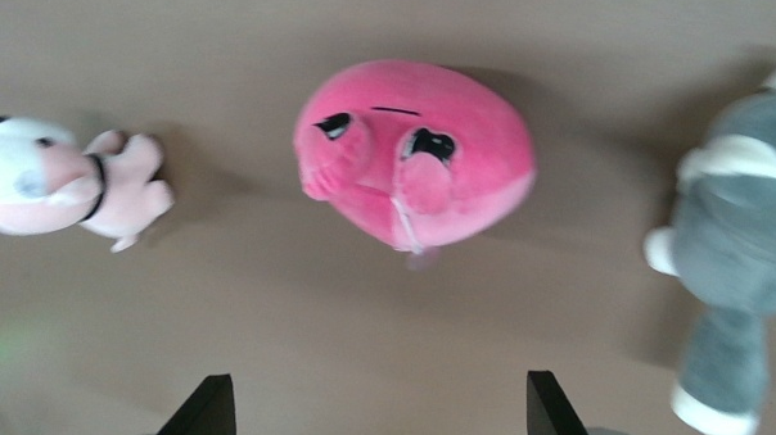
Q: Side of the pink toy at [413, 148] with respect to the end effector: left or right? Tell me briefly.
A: That's right.
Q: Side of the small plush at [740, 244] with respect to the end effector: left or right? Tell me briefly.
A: That's right.
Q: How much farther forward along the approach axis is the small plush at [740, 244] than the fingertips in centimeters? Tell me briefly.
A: I'd say 15.1 cm.
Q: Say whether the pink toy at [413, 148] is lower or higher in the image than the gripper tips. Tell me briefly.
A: The pink toy at [413, 148] is higher in the image.
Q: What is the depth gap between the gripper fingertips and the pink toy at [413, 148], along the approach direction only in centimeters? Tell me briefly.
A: 12.8 cm along the approach axis.
